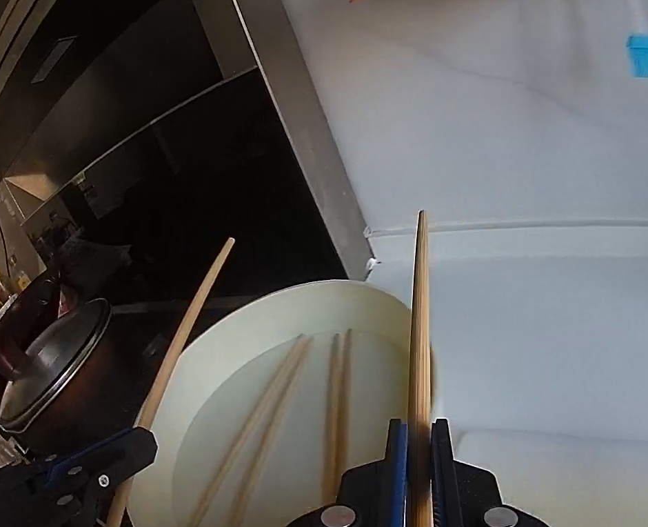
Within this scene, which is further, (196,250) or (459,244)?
(196,250)

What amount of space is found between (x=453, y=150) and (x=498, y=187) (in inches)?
2.55

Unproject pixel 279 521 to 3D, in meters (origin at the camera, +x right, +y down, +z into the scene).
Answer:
(-0.042, 0.187, 0.274)

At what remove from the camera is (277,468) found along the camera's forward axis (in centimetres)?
31.7

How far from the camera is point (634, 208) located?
1.194 feet

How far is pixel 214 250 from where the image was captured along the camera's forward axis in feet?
1.933

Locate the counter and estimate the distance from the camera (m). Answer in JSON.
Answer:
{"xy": [620, 336], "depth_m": 0.303}

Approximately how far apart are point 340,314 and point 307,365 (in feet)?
0.195

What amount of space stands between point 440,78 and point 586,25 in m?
0.158

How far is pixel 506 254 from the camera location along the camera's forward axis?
46.4 centimetres

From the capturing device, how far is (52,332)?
0.429 m

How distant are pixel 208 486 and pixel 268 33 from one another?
0.438 meters

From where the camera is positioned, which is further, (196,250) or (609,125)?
(196,250)

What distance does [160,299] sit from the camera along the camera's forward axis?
74.8 centimetres

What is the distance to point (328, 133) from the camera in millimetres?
489

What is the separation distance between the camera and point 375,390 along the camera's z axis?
345 mm

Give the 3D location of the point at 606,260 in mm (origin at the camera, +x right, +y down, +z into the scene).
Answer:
(305, -14, 392)

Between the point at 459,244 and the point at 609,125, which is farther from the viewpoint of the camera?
the point at 459,244
